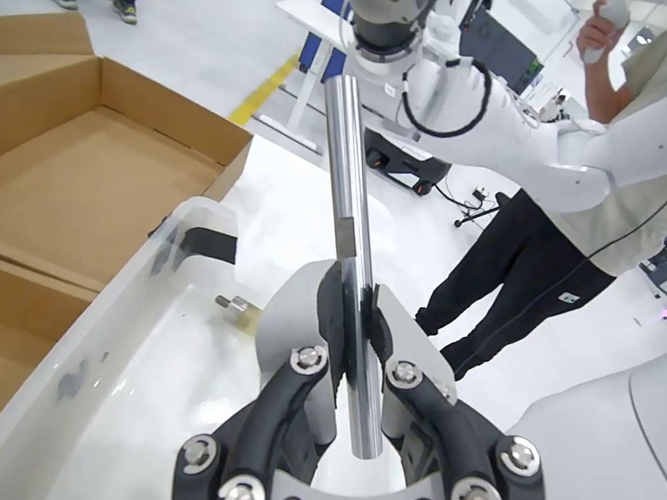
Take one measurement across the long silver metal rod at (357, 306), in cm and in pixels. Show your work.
Physical size ≈ 15.4 cm
Opposite edges: (341, 75), (368, 458)
Size in the image = √((368 - 341)² + (458 - 75)²) = 384 px
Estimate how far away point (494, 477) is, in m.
0.07
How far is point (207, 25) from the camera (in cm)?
244.2
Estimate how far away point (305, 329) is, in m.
0.10
